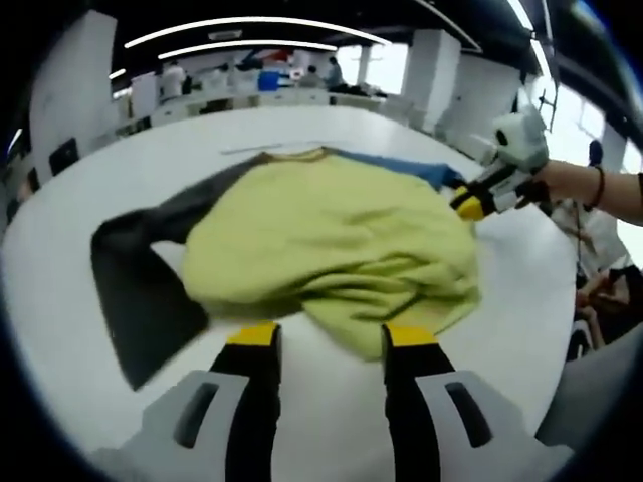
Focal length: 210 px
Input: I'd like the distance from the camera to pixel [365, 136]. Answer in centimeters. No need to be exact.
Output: 53
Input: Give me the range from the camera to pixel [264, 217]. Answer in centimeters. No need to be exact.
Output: 20
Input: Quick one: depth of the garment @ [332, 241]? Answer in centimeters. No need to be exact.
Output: 19
